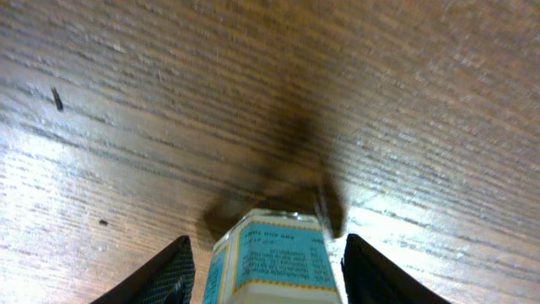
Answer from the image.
> What's nearer the camera in this picture, the point at 450,265 or the point at 282,243?
the point at 282,243
> Where along the depth axis is the point at 400,172, counting from the camera?
92 mm
> Measure how far the point at 284,99 and the point at 436,58 are from each other.
44 mm
> Tell me the distance between the camera and the point at 436,58.
77 mm
> Distance of the point at 128,255 from the lens?
105 mm
> What's the z-distance of the point at 202,201 from the camera?
95 mm
> Depth reading at the point at 284,99?
79 mm
> Not the pixel distance, the real one: how far is the point at 282,243 from the point at 202,201?
33 mm
